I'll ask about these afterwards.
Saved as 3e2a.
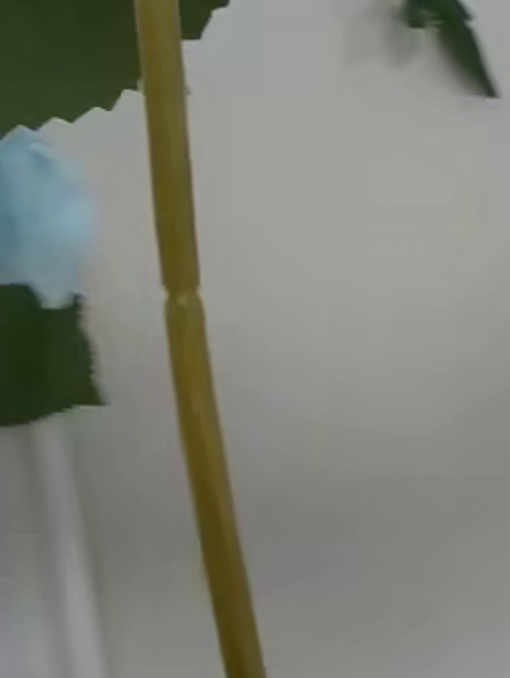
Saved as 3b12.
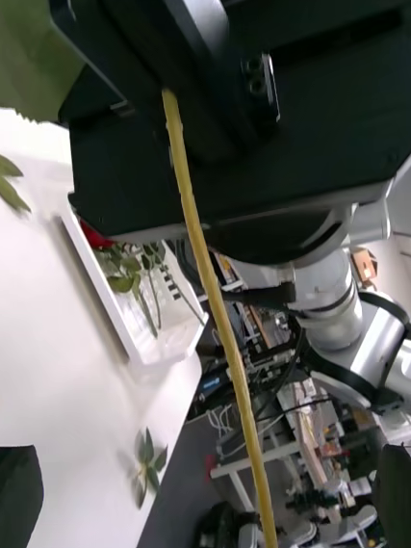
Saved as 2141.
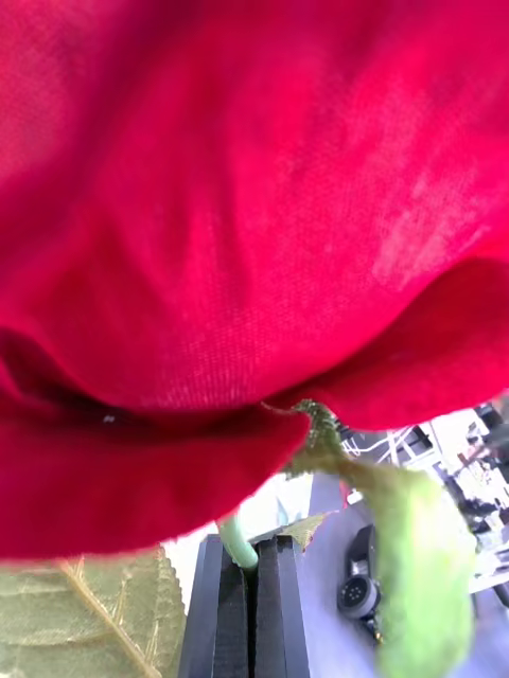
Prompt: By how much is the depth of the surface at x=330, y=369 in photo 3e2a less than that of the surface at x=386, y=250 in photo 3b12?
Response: 5.00m

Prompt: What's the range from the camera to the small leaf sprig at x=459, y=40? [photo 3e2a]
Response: 0.58m

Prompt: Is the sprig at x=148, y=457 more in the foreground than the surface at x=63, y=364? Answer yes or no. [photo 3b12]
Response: no

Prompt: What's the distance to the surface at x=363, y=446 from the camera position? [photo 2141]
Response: 3.33m

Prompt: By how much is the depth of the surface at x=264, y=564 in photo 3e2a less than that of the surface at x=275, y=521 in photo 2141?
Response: 0.20m

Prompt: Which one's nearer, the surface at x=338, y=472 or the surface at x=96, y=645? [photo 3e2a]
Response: the surface at x=96, y=645

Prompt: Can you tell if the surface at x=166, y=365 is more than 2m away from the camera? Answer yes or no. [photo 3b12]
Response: no

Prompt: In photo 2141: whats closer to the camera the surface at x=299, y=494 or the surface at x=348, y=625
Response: the surface at x=299, y=494

